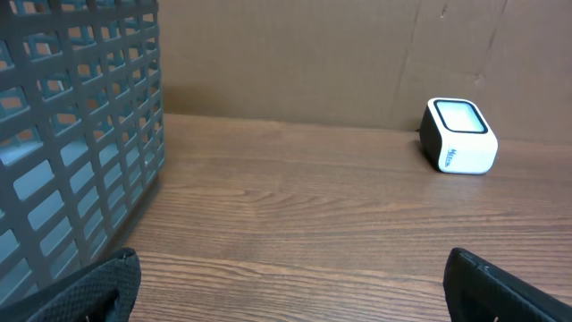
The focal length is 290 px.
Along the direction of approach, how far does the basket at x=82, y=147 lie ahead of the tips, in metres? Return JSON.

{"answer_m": 0.120}

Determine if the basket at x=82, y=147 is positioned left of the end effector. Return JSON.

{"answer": true}

